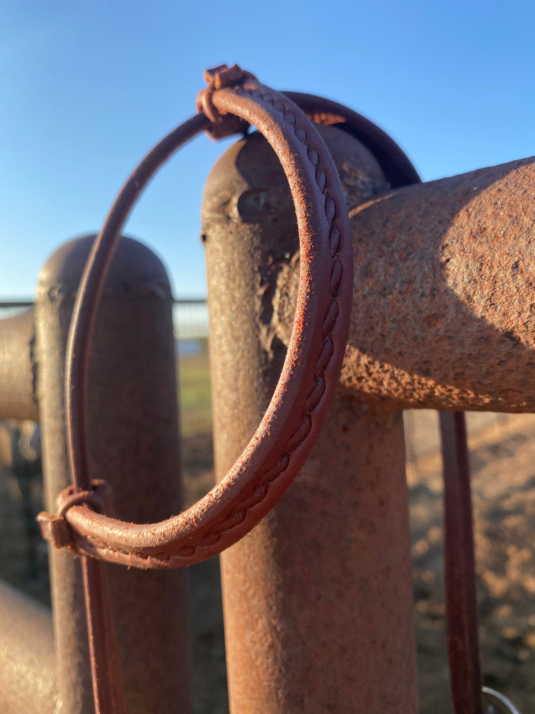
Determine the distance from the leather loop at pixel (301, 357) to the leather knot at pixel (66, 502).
11.9 cm

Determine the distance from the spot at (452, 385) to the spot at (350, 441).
5.1 cm

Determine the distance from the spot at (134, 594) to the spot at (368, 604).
16.5 cm

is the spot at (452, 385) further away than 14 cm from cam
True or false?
True

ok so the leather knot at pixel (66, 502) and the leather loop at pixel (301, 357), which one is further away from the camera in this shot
The leather knot

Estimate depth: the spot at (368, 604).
26.1 cm

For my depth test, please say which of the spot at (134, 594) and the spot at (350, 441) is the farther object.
The spot at (134, 594)

